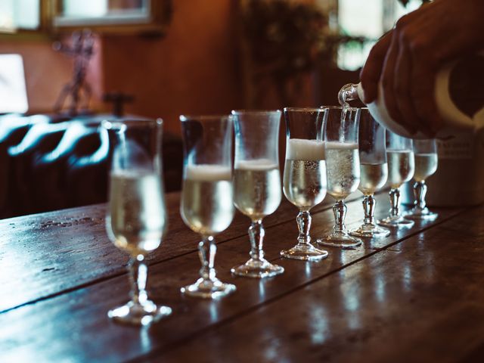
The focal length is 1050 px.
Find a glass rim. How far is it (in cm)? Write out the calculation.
Position in the image: (131, 122)
Opposite edges: (100, 123), (162, 121)
Size in the image = sqrt((162 - 100)^2 + (123 - 121)^2) = 62 px
Physical size ≈ 5.4 cm
Depth = focal length * physical size / size in the image = 1050 * 5.4 / 62 = 91.5 cm
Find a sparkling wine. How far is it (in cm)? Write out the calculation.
Position in the image: (136, 211)
Opposite edges: (134, 171), (138, 253)
Size in the image = sqrt((138 - 134)^2 + (253 - 171)^2) = 82 px
Physical size ≈ 7.0 cm
Depth = focal length * physical size / size in the image = 1050 * 7.0 / 82 = 89.6 cm
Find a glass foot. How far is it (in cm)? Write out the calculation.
Position in the image: (139, 313)
Opposite edges: (107, 314), (171, 311)
Size in the image = sqrt((171 - 107)^2 + (314 - 311)^2) = 64 px
Physical size ≈ 5.4 cm
Depth = focal length * physical size / size in the image = 1050 * 5.4 / 64 = 88.6 cm
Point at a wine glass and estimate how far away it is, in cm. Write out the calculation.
Position in the image: (137, 209)
Opposite edges: (134, 120), (138, 324)
Size in the image = sqrt((138 - 134)^2 + (324 - 120)^2) = 204 px
Physical size ≈ 17.4 cm
Depth = focal length * physical size / size in the image = 1050 * 17.4 / 204 = 89.6 cm
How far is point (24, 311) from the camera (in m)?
0.907
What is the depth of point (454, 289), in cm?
97.4
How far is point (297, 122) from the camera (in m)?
1.098
